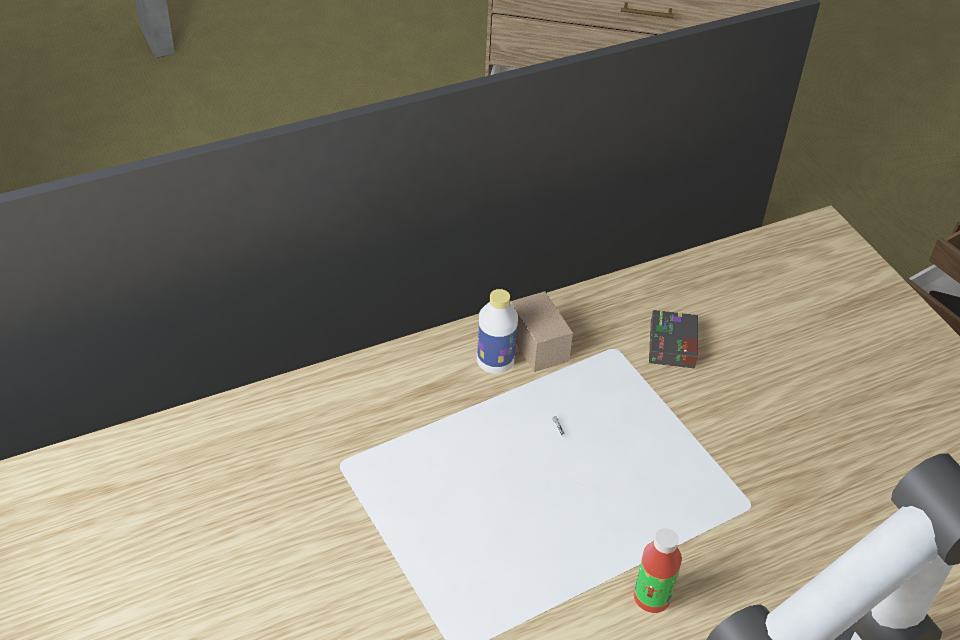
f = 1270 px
(1) Please tell me the depth of the bottle at pixel <497, 333> as seen from the camera. (in feet) Reply in plain English.
Solution: 6.4 ft.
(2) Checking: how far is the bottle at pixel <497, 333> from the spot at <523, 340>? (in feet) Reply in plain English.
Solution: My estimate is 0.3 ft.
(3) Compute the depth of the box at pixel <542, 332> in camera coordinates. (in feet) Reply in plain English.
Solution: Approximately 6.5 ft.
(4) distance from the spot at <558, 428> to the box at pixel <542, 332>? (in feet) Reply in plain English.
Solution: My estimate is 0.5 ft.
(5) In this photo, does the spot at <327, 66> lie less than 7 ft from the point the shot was taken from? (yes/no)
Solution: no
(6) Need the farther of the spot at <558, 428> and the spot at <905, 539> from the camera. Reply in plain English.
Solution: The more distant is the spot at <558, 428>.
(7) dist the spot at <559, 329> to the spot at <327, 66>? (in feet) Reply in plain English.
Solution: About 7.9 ft.
